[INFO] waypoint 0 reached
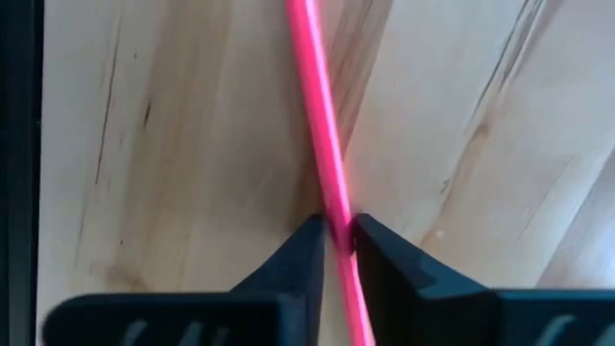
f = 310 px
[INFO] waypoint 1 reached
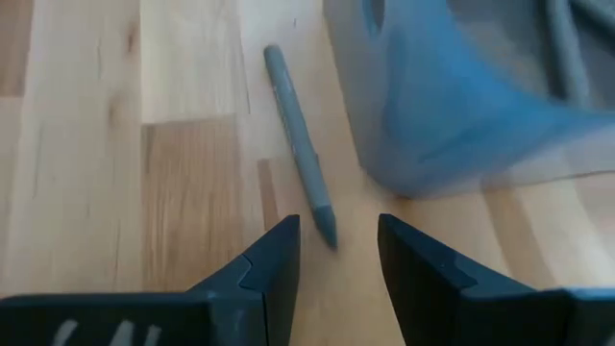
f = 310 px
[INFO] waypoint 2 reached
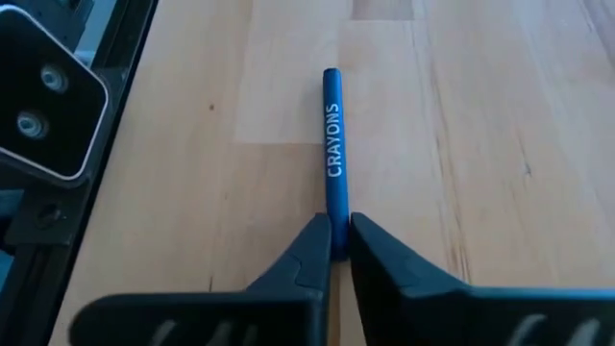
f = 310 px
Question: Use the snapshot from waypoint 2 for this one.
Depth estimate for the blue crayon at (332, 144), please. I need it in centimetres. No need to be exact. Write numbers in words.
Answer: ten centimetres

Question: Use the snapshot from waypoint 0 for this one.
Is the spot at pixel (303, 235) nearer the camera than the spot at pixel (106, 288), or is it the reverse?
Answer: the spot at pixel (303, 235)

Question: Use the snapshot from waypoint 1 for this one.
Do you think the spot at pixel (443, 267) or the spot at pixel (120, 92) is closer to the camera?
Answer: the spot at pixel (443, 267)

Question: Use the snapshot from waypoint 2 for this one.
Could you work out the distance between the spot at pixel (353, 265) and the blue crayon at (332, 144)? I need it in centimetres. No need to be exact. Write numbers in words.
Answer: four centimetres

